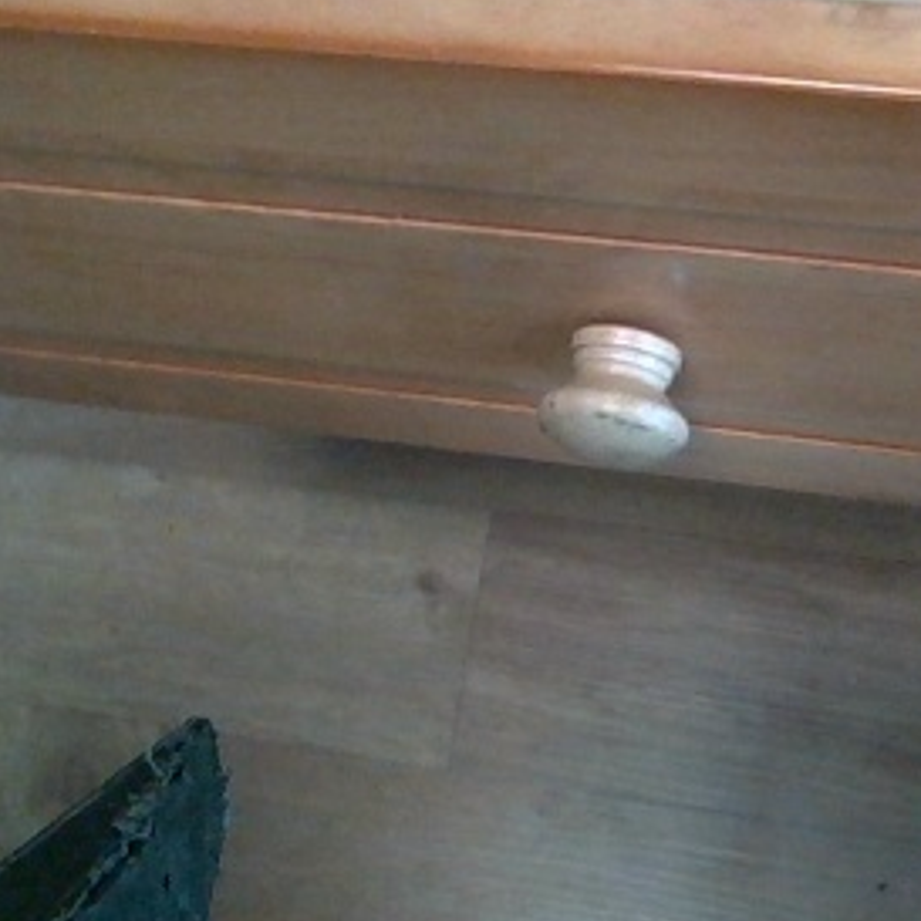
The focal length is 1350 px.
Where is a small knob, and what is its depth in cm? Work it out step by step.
Location: (615, 420)
Edges: (614, 325), (614, 467)
Size in pixels = 467 - 325 = 142 px
Physical size ≈ 2.4 cm
Distance from the camera = focal length × physical size / size in pixels = 1350 × 2.4 / 142 = 22.8 cm
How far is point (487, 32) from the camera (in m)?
0.162
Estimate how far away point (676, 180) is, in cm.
17.9
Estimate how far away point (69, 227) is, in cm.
22.0
